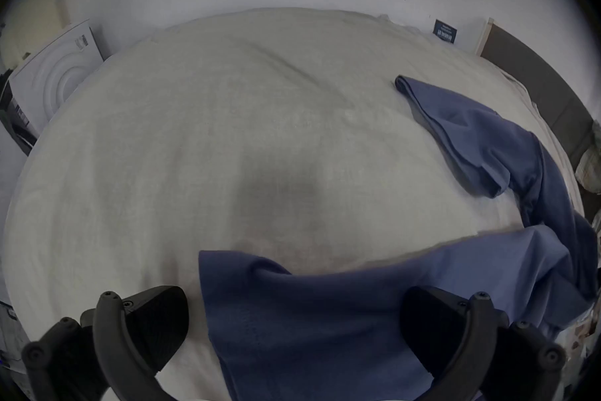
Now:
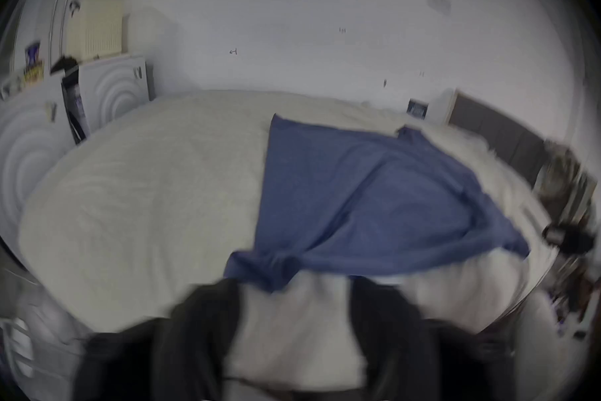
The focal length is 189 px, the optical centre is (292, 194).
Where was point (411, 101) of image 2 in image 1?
[438, 22]
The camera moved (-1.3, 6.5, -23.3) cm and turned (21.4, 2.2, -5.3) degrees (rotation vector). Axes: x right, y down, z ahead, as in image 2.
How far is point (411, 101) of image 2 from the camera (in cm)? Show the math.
In image 1: (438, 22)
Lens distortion: too large to triangulate
Estimated depth ≈ 106.0 cm
